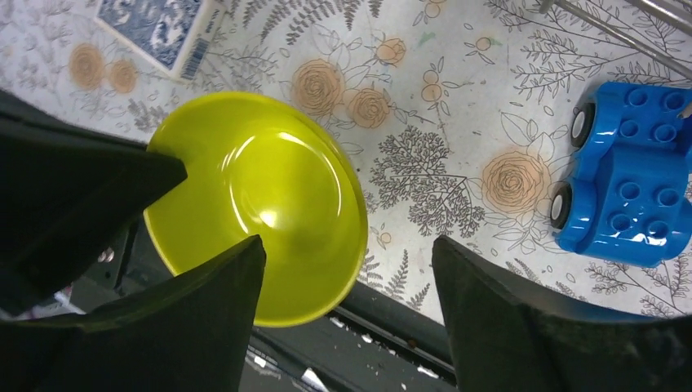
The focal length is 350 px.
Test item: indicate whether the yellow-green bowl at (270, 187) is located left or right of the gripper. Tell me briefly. That's left.
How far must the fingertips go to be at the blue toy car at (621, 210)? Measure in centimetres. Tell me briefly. roughly 14.0 cm
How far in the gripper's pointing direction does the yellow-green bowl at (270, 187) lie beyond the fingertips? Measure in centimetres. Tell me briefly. Roughly 5.1 cm.
